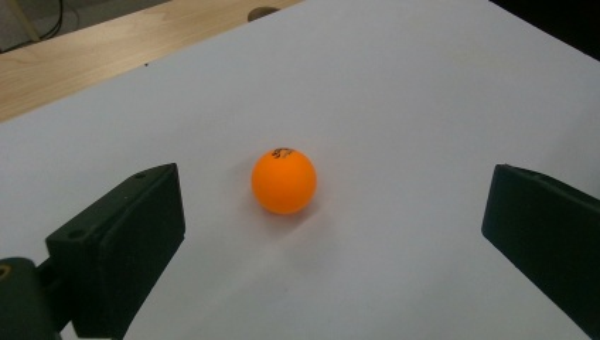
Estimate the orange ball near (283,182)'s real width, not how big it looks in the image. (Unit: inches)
Close to 1.5 in.
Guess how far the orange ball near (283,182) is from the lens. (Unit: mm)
The depth is 176 mm.
